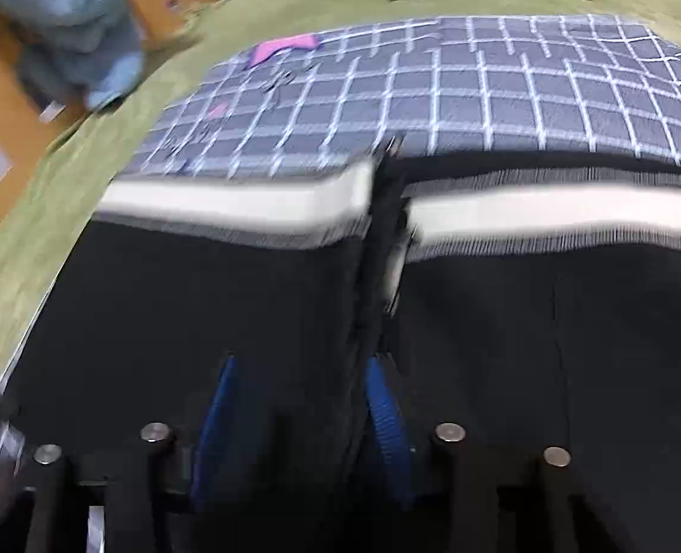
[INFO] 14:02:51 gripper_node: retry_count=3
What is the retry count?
3 retries
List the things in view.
A black garment, a grey checked cloth with a pink patch, a green cover, a blue-grey object in the corner, and gripper fingers.
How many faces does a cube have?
A cube has six faces.
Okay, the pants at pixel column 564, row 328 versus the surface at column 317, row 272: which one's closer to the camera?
the pants at pixel column 564, row 328
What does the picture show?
A gripper is over a black garment with a white inner band and a zipper, next to a grey checked cloth on a green surface.
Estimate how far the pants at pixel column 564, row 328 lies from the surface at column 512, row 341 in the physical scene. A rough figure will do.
28 mm
